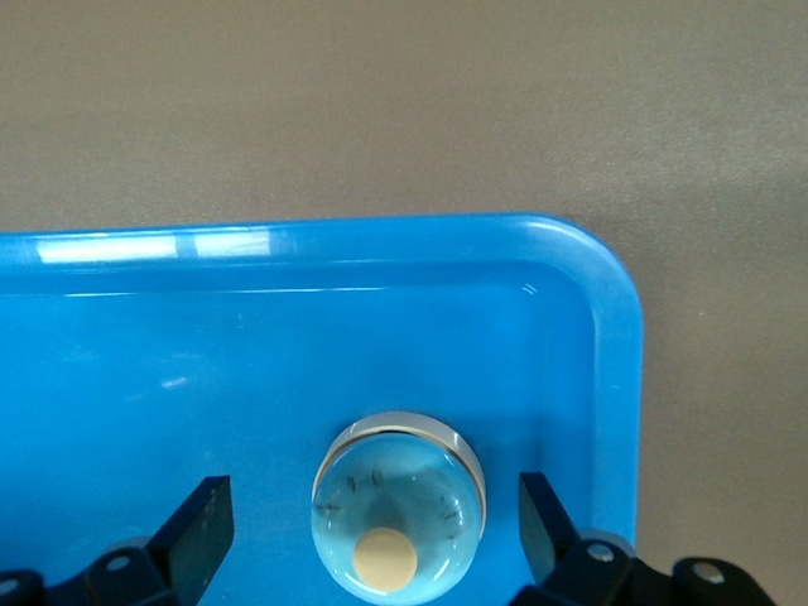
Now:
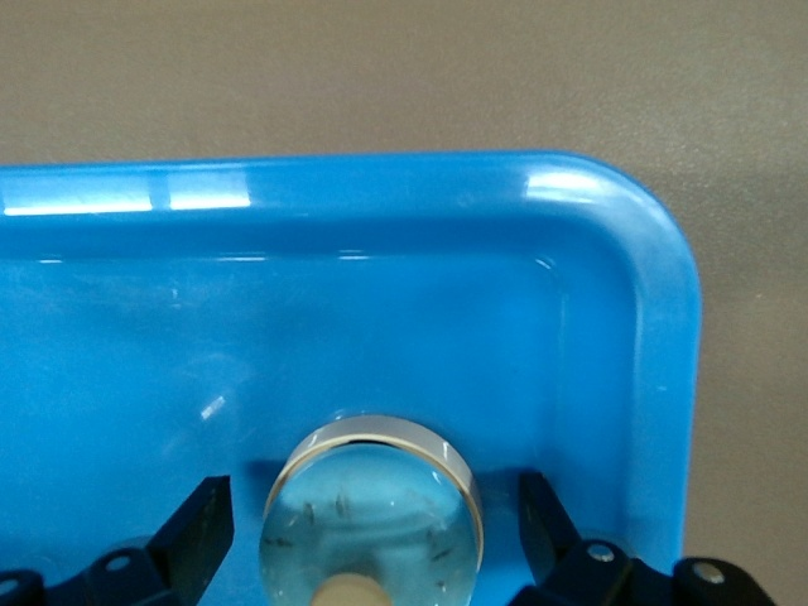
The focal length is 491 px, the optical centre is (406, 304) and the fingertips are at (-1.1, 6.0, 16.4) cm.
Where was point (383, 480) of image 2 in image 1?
[406, 460]
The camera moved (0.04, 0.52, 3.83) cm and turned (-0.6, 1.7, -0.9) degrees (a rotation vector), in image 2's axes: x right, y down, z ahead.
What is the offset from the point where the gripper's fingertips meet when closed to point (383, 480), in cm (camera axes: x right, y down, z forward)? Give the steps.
Same point in image 1: (406, 460)
Lens distortion: small
Corrected for the turn = (406, 460) rotated by (0.6, -1.7, 0.9) degrees = (389, 454)
Disparity in y = 454 - 480 = -26 px
Pixels from centre = 454 - 304 = 150 px
Depth = (focal length * move down - pixels from centre * move ahead) / disparity = (491 * 0.52 - 150 * 3.83) / (-26) = (255.32 - 574.5) / (-26) = -319.18 / (-26) = 12.3 cm
Right of the camera = (x - centre x) * depth / focal length = (383 - 406) * 12.3 / 491 = -0.6 cm
Down from the camera = (y - centre y) * depth / focal length = (480 - 304) * 12.3 / 491 = 4.4 cm
Offset = (right, down, depth) - fingertips = (-0.6, 4.4, 12.3) - (-1.1, 6.0, 16.4) = (0.5, -1.6, -4.1) cm
Would the fingertips close on that exact spot? no
